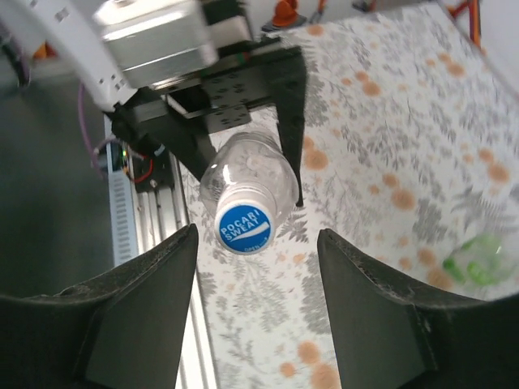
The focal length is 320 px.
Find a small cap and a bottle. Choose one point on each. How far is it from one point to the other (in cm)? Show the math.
Small cap: pixel (246, 211), depth ≈ 14.7 cm
Bottle: pixel (249, 190), depth ≈ 15.8 cm
Offset in the image plane ≈ 1.0 cm
Depth offset = 15.8 - 14.7 = 1.1 cm
Total distance = sqrt(offset in the image plane^2 + depth offset^2) = sqrt(1.0^2 + 1.1^2) = 1.5 cm
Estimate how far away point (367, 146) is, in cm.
62.4
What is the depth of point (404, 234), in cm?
54.4
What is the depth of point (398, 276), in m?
0.089
